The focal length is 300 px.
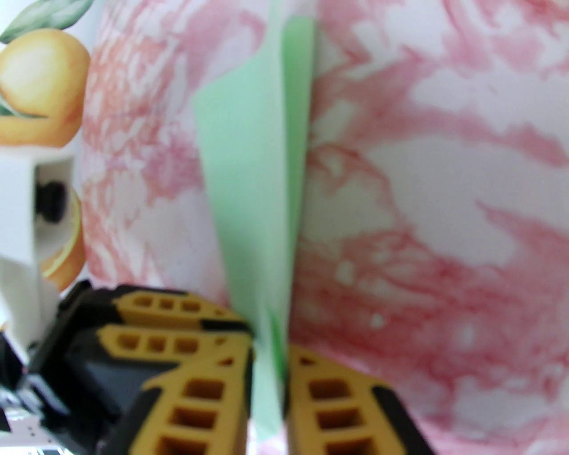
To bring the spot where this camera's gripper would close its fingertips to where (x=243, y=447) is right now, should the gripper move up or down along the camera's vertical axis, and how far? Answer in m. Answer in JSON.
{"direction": "down", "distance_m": 0.018}

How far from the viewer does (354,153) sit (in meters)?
0.087

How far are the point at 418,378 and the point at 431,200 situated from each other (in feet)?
0.189

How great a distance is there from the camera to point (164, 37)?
17.5 cm

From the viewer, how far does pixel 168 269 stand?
0.193 meters

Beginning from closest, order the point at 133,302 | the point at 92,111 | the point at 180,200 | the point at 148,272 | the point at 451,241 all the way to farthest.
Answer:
the point at 451,241, the point at 133,302, the point at 180,200, the point at 148,272, the point at 92,111

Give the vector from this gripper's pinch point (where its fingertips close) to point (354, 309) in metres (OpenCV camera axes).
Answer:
(0.026, -0.018, 0.003)

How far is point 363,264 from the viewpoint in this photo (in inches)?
3.51

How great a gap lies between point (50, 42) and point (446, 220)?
2.213ft

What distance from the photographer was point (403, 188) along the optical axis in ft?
0.253

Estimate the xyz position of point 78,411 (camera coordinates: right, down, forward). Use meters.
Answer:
(-0.076, 0.078, 0.077)

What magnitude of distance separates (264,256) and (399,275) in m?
0.056

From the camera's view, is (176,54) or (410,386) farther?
(176,54)

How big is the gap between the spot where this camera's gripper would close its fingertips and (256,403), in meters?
0.070

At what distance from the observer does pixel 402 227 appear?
0.079 meters

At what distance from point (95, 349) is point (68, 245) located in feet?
1.861

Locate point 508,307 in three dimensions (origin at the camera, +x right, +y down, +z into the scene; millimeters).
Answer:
(64, 24, 55)

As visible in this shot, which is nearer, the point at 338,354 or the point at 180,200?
the point at 338,354

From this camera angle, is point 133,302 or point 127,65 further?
point 127,65

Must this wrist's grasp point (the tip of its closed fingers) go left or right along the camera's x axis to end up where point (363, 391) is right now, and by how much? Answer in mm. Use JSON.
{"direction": "right", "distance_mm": 21}

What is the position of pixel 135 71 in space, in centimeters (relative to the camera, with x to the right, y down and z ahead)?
(-11.8, -12.9, 21.9)

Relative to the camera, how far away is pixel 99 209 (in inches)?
13.57

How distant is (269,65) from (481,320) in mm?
113

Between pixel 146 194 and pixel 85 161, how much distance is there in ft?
1.005

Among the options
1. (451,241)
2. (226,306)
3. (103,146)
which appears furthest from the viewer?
(103,146)

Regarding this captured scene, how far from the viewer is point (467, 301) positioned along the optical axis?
65 millimetres

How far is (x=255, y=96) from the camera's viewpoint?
0.113 meters
